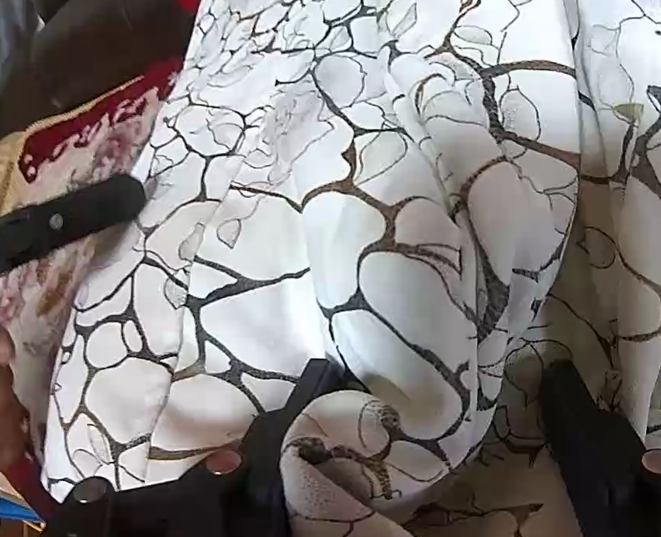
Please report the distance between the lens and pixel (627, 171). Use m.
Maybe 0.097 meters.

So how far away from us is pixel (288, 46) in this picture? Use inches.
About 7.4 inches.

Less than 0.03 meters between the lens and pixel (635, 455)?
no

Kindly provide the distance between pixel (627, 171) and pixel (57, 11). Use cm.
Just about 84.8 centimeters.

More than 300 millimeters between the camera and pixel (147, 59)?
yes

